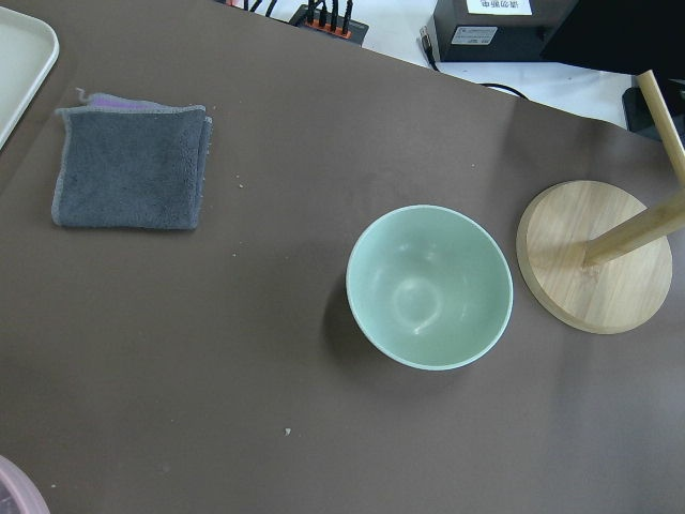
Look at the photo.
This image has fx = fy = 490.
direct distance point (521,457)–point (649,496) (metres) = 0.113
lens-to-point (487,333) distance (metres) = 0.393
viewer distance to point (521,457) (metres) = 0.413
